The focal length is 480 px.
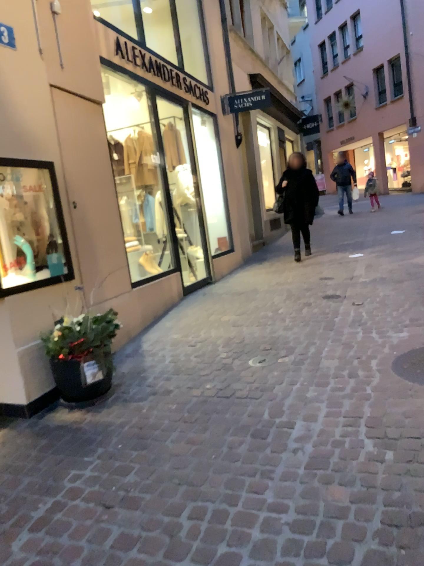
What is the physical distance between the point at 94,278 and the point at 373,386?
93.3 inches

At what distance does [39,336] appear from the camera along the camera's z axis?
3.30 m

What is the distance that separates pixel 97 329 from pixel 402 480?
2.07 metres

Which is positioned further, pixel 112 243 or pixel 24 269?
pixel 112 243

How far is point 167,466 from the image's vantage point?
234 cm

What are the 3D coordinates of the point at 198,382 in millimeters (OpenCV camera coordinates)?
(-85, 734, 3307)

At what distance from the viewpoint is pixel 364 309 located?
435 cm

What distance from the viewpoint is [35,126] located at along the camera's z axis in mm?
3436

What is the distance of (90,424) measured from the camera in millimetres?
2896

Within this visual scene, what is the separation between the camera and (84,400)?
3197 mm

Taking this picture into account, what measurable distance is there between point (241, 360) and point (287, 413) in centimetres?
93

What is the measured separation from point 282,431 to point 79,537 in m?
1.11

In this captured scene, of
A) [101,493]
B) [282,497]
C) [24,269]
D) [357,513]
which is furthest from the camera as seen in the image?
[24,269]

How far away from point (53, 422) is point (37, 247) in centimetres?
128

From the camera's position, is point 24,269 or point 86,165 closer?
point 24,269

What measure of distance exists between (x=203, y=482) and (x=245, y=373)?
48.3 inches

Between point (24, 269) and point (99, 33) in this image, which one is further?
point (99, 33)

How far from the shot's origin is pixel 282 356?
11.7 ft

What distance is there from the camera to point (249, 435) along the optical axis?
2.53 metres

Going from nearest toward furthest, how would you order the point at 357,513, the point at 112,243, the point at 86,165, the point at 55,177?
the point at 357,513
the point at 55,177
the point at 86,165
the point at 112,243

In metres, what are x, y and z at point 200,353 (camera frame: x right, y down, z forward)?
(-0.08, 0.62, 3.85)

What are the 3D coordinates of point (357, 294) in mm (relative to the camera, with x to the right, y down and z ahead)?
(1504, 177, 4871)

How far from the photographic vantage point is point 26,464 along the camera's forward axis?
2551 millimetres
